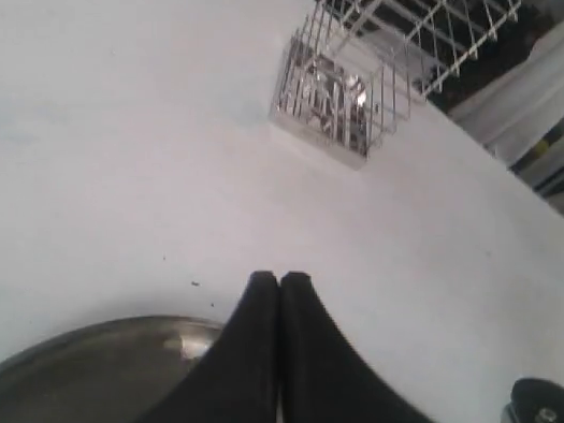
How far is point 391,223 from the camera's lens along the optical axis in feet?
1.475

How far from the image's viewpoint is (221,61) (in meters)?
0.476

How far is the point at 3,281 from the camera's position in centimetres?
24.7

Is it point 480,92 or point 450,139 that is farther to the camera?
point 480,92

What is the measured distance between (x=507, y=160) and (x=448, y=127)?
191.0 cm

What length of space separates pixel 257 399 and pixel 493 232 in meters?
0.511

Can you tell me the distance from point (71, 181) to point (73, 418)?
5.19 inches

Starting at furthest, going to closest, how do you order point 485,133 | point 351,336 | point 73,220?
point 485,133
point 351,336
point 73,220

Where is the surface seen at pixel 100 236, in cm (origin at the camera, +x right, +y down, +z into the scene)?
(-9.9, 1.4, 28.9)

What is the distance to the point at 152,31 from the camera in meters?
0.447

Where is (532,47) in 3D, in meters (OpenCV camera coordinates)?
(1.040, -0.682, 2.189)

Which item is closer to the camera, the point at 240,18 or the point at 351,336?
the point at 351,336

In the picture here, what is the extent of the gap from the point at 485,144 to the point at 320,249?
2.142 m

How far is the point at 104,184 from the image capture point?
0.314m

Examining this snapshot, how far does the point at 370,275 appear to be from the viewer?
1.279ft

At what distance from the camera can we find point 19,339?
235 millimetres

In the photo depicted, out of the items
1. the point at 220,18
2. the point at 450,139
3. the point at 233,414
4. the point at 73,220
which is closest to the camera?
the point at 233,414

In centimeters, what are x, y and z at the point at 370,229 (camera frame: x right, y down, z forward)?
(7.0, 1.4, 42.7)

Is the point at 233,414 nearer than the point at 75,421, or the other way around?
the point at 233,414

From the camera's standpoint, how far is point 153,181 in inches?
13.19

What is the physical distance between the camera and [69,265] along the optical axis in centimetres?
26.9

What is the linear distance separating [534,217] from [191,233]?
444 millimetres

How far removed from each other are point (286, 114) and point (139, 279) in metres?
0.218
